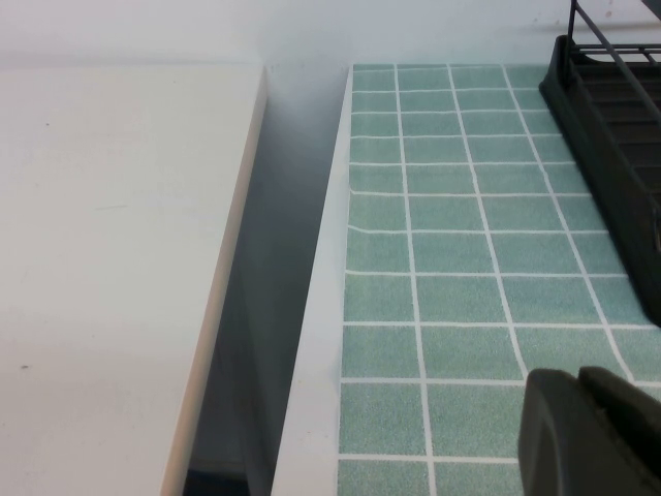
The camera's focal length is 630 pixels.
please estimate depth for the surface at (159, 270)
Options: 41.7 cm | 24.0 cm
41.7 cm

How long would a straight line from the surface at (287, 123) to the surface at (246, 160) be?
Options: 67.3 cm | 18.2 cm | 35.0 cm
18.2 cm

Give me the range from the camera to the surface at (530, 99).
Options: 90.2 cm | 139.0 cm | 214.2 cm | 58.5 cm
58.5 cm

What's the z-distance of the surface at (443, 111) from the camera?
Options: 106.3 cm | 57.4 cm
57.4 cm

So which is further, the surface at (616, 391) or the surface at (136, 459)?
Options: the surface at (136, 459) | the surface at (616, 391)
the surface at (136, 459)

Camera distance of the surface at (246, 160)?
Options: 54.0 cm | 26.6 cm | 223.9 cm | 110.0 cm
54.0 cm

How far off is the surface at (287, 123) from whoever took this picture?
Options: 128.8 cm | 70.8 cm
70.8 cm

